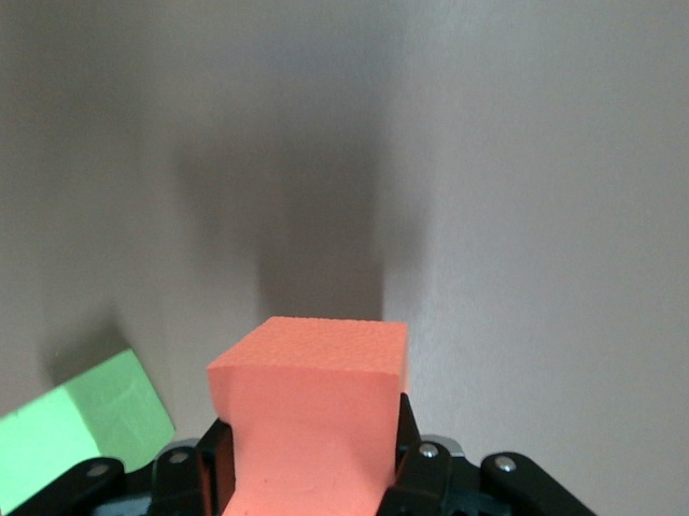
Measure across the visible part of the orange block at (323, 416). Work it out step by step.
Real size ≈ 5.3 cm
Opposite edges: (219, 416), (397, 416)
Size in the image = 397 - 219 = 178 px
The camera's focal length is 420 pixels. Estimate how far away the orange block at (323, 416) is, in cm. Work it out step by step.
Distance from the camera = focal length · real size / size in the image = 420 · 5.3 / 178 = 12.5 cm
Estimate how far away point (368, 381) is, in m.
0.116
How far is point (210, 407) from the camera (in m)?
0.253
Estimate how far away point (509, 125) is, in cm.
23.1
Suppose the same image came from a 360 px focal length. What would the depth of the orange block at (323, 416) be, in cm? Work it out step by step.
Distance from the camera = focal length · real size / size in the image = 360 · 5.3 / 178 = 10.7 cm
